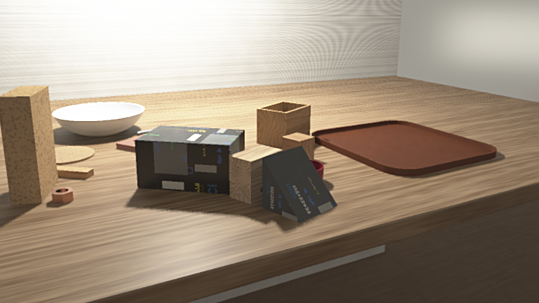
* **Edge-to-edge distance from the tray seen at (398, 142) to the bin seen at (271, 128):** 5 millimeters
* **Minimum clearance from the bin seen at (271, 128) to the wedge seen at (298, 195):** 215 millimeters
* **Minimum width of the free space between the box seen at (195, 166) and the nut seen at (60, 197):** 86 millimeters
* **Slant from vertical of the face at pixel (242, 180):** 0 deg
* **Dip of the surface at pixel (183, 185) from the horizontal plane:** 90 deg
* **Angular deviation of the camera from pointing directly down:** 73 deg
